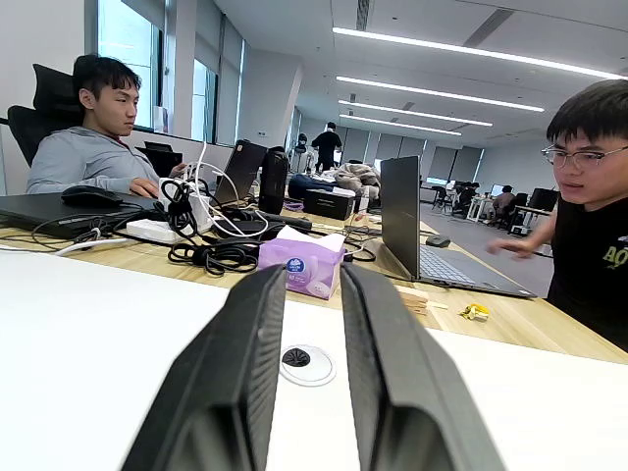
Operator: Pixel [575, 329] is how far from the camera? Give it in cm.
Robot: about 49.3 centimetres
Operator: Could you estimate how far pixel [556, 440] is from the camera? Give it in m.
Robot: about 0.242 metres
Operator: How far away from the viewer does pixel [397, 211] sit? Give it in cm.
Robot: about 72.0 centimetres
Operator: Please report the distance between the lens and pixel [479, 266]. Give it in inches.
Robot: about 31.6 inches
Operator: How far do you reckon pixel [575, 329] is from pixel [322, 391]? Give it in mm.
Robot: about 490 millimetres
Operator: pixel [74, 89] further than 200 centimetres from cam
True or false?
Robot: false
